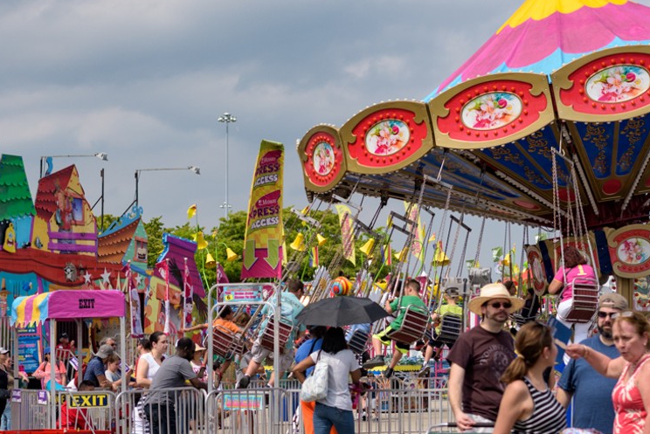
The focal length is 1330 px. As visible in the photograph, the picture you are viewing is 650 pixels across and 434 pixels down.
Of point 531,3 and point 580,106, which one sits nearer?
point 580,106

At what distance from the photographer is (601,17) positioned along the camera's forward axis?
19736mm

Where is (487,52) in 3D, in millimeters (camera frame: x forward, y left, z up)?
(20534, -2479, 2491)

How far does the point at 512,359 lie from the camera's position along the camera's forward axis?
31.1 feet

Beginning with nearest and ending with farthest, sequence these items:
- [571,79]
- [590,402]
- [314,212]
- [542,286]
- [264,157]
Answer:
[590,402]
[571,79]
[542,286]
[264,157]
[314,212]

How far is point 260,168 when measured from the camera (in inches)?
1187

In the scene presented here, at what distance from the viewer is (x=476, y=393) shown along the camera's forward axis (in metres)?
9.39

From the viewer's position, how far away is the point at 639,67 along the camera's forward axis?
17051 mm

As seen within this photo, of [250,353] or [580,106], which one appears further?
[250,353]

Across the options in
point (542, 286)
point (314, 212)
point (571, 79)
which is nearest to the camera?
point (571, 79)

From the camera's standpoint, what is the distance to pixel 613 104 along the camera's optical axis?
17145 millimetres

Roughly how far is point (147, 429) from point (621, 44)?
8370mm

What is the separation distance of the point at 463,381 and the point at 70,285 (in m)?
28.3

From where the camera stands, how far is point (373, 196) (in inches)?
852

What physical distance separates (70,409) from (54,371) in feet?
16.5

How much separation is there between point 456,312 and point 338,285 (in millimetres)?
1847

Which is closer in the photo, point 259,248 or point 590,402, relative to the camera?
point 590,402

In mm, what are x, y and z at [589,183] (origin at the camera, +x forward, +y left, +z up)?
(19838, -3910, 487)

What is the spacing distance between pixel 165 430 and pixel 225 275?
42.2 metres

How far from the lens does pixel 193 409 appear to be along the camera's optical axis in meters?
15.4

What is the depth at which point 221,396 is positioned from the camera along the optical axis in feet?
52.0

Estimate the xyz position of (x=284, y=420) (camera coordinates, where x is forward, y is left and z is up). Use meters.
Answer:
(15.69, 0.48, -2.41)

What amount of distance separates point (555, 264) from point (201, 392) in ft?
23.0
